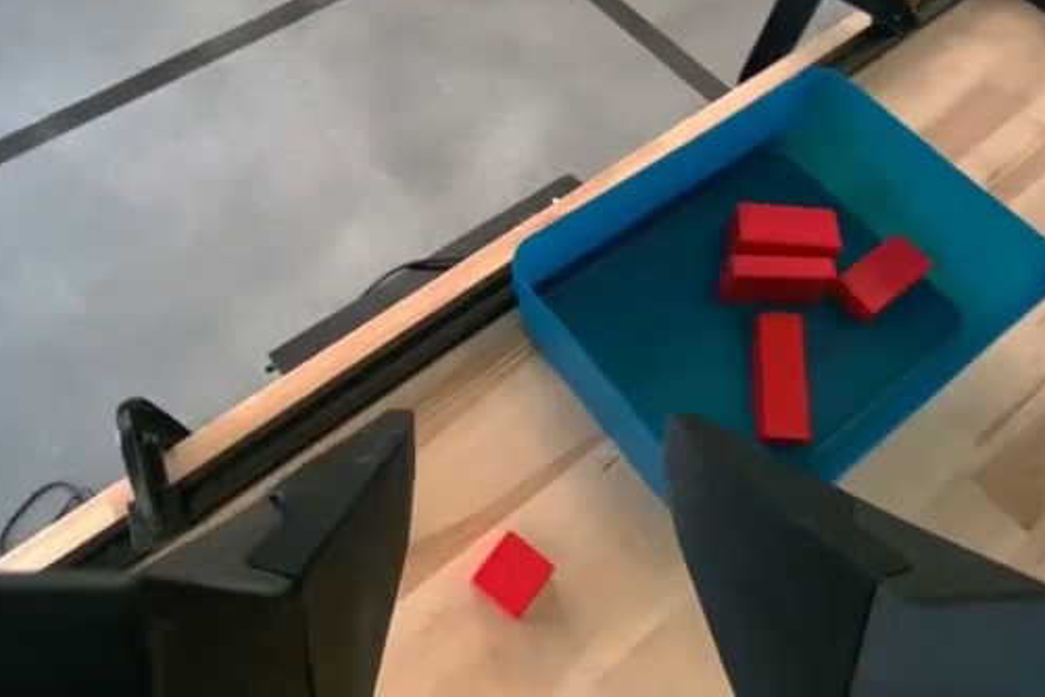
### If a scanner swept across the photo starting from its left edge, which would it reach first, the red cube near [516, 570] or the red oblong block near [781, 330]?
the red cube

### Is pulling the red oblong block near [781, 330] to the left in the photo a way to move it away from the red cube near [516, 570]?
no

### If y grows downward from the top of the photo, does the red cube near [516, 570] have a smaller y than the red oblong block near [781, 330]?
no

